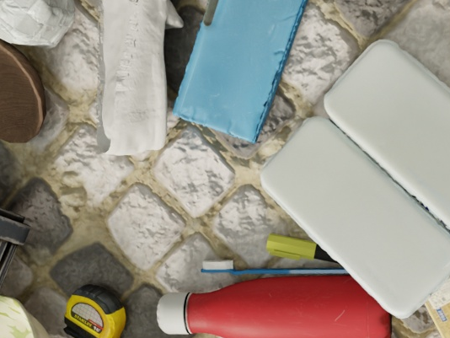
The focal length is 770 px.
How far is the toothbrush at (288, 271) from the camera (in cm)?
79.1
